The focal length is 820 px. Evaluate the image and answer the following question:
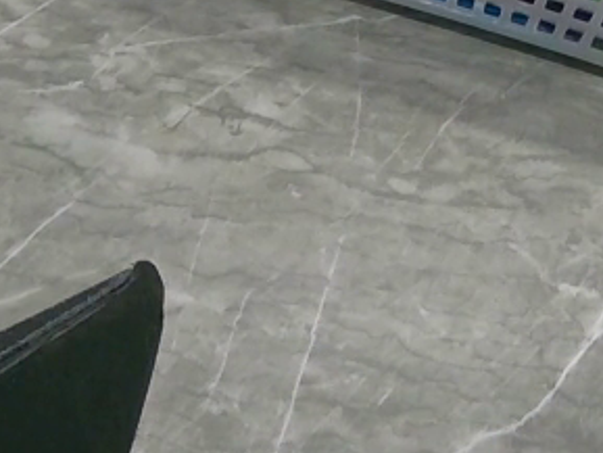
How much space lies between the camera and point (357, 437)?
23.1 cm

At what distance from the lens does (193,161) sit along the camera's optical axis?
28.0cm

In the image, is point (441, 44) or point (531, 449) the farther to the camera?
point (441, 44)

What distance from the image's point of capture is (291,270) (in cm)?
25.9

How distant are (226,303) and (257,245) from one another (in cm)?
2.2

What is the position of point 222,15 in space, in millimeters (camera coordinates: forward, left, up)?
(317, 29, 81)

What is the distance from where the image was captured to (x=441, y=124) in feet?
0.957

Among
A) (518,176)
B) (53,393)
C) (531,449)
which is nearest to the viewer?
(53,393)

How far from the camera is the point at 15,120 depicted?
28.8cm

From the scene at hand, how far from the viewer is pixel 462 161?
283 millimetres

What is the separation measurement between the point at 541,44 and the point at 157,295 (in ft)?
0.662

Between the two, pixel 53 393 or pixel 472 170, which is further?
pixel 472 170

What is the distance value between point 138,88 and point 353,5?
0.090 metres

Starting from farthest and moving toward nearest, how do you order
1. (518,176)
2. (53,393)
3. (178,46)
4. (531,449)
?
(178,46)
(518,176)
(531,449)
(53,393)

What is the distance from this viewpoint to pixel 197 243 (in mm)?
264

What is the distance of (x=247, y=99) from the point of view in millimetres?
295

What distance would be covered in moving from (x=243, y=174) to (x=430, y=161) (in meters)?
0.064

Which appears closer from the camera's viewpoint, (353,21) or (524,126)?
(524,126)

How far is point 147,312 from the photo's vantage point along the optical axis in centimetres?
15.0

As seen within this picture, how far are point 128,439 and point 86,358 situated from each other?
0.93 inches

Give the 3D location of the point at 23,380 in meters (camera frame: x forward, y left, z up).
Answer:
(0.106, 0.033, -0.019)

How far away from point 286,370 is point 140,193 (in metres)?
0.077

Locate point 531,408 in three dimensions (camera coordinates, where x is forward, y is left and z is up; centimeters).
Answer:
(23.6, -6.8, -5.4)
